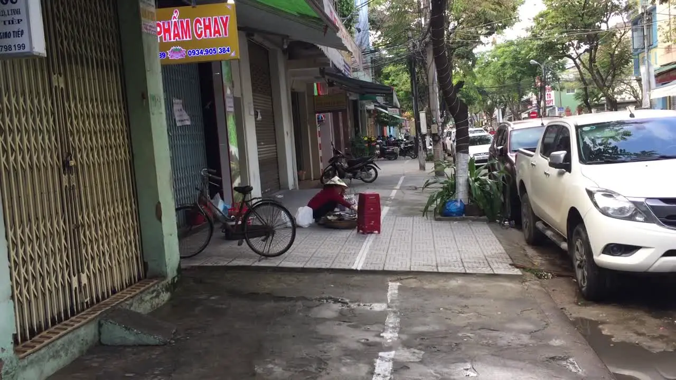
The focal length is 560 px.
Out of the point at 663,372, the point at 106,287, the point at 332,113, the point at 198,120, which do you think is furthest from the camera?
the point at 332,113

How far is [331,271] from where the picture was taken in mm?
6551

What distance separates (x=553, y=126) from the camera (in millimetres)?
7359

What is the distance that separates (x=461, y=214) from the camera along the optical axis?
32.6ft

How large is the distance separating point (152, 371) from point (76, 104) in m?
2.26

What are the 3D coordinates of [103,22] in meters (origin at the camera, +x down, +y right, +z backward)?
(-1.53, -2.13, -5.09)

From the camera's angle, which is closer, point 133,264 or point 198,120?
point 133,264

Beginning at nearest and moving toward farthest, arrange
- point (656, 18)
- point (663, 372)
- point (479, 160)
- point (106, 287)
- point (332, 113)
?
point (663, 372) < point (106, 287) < point (479, 160) < point (332, 113) < point (656, 18)

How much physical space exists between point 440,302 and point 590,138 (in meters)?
2.58

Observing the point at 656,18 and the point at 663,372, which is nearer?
the point at 663,372

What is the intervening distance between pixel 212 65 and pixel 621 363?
25.2 feet

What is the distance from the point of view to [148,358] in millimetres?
4094

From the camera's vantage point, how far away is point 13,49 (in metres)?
3.14

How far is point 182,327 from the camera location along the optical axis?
4758mm

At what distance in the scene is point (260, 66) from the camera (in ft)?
43.7

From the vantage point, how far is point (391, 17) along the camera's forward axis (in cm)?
2427

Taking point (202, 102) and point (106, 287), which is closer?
point (106, 287)

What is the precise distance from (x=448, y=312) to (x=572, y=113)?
6697 cm

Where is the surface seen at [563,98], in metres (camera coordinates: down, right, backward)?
(-11.56, 28.41, -70.38)

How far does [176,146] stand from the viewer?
8.51m

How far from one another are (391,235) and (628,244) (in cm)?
421

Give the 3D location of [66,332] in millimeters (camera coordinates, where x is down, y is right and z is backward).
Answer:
(1010, -1921, -3945)

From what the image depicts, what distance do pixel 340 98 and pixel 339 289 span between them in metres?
11.4
